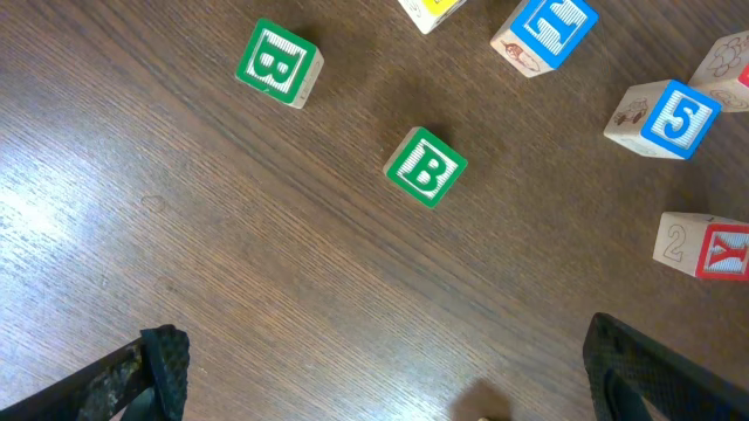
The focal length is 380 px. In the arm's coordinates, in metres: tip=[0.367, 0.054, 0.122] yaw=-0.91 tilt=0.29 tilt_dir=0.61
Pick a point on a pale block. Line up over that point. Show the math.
Pale block: at (703, 240)
Spot straight below the gripper: (370, 230)
Offset right in the picture ≈ 0.176 m
Offset up in the picture ≈ 0.003 m
Picture right, in the arm's axes = (cos(yaw), sin(yaw)) = (cos(-0.91), sin(-0.91)) = (0.614, -0.790)
Picture up, in the arm's axes = (-sin(yaw), cos(yaw)) = (0.790, 0.614)
Move = offset right × picture right + offset up × picture up = 0.176 × (0.614, -0.790) + 0.003 × (0.790, 0.614) = (0.110, -0.137) m
Target = tip + move = (0.367, 0.054) + (0.110, -0.137) = (0.477, -0.083) m
Distance to move = √(0.110² + (-0.137)²) = 0.176 m
Already lined up (within 0.02 m)? 0.176 ≥ 0.02, so no
